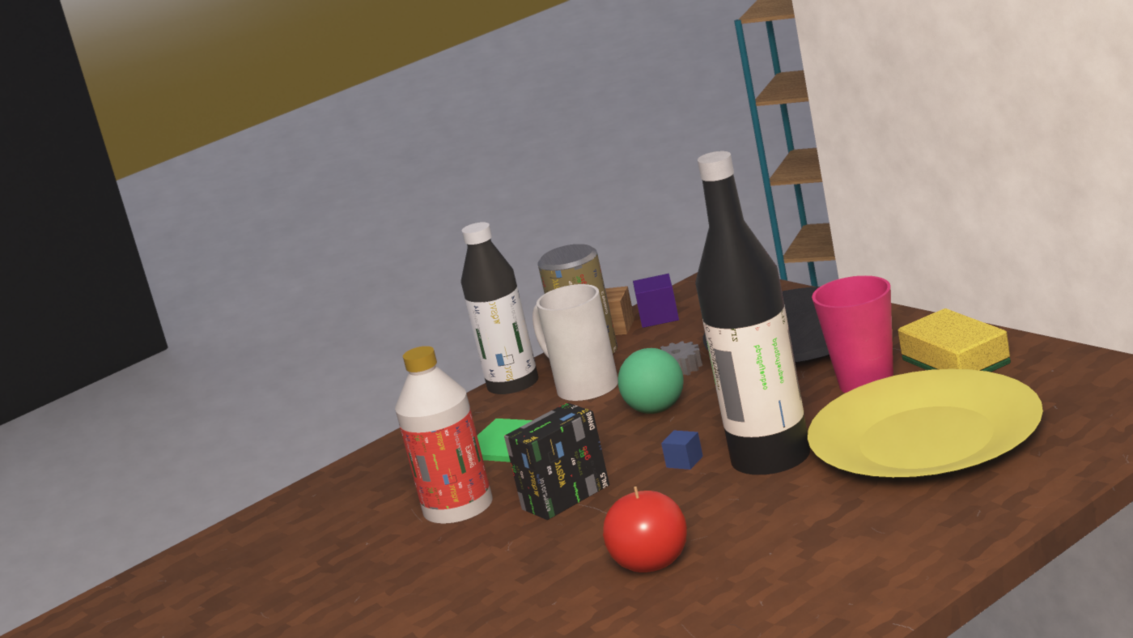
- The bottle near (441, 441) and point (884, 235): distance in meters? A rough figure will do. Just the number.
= 0.8
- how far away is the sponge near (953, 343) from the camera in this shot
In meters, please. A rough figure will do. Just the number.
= 1.9
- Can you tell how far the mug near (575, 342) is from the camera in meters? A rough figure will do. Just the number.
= 2.0
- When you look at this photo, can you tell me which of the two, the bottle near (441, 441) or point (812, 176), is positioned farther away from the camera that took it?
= point (812, 176)
